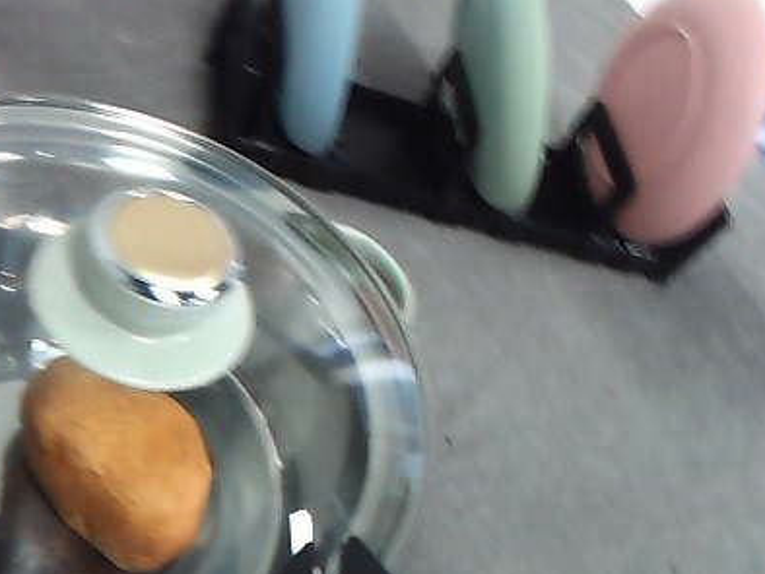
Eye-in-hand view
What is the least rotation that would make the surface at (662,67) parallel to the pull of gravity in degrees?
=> ~11°.
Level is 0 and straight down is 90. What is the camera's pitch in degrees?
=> ~40°.
